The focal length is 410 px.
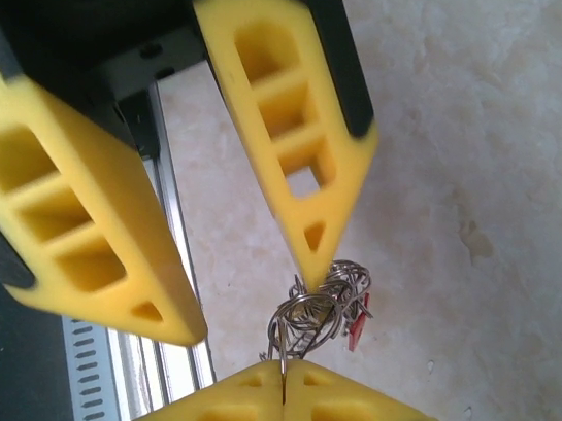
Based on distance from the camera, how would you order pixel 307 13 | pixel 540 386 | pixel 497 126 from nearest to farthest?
pixel 307 13 < pixel 540 386 < pixel 497 126

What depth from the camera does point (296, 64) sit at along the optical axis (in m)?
0.078

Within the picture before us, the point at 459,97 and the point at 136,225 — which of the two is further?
the point at 459,97

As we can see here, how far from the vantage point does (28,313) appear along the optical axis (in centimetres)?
37.8

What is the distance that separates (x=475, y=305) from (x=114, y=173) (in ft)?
1.249

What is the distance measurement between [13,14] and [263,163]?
0.184 feet

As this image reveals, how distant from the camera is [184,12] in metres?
0.103

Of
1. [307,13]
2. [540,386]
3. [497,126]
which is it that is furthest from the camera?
[497,126]

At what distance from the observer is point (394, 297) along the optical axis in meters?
0.384

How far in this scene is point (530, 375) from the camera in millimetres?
364

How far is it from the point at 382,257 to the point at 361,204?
0.057 metres

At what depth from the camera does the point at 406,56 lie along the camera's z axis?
45.8 cm

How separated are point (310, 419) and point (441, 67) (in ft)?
1.533

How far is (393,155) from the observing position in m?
0.424

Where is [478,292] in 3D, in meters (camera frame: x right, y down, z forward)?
(0.191, 0.079, 0.385)

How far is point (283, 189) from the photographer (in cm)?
8.0

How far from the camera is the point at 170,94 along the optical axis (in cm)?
44.4

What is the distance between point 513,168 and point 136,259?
0.439 meters

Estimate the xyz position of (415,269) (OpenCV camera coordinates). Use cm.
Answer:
(13.0, 5.7, 39.1)

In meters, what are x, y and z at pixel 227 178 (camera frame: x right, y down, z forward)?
(-0.055, -0.032, 0.416)

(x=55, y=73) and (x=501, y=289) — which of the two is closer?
(x=55, y=73)

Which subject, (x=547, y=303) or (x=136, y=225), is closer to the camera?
(x=136, y=225)

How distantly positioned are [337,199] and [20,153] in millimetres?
61
